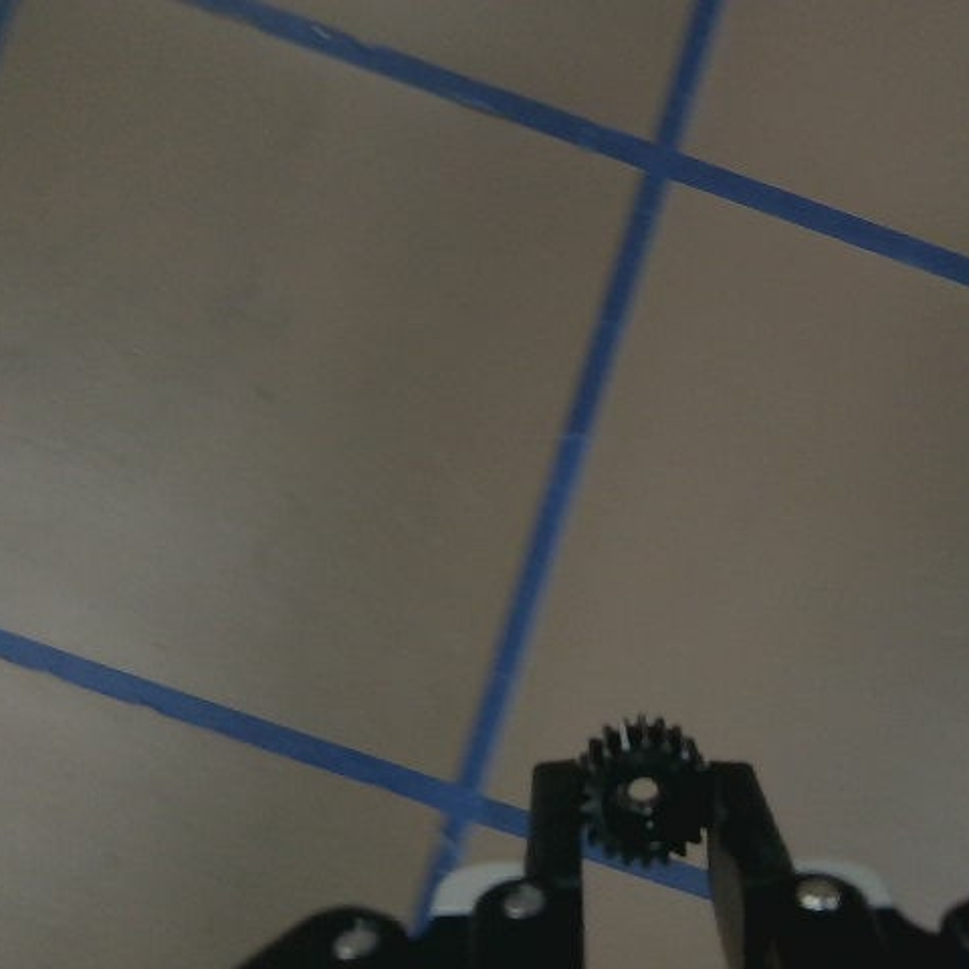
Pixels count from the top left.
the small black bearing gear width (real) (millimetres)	19
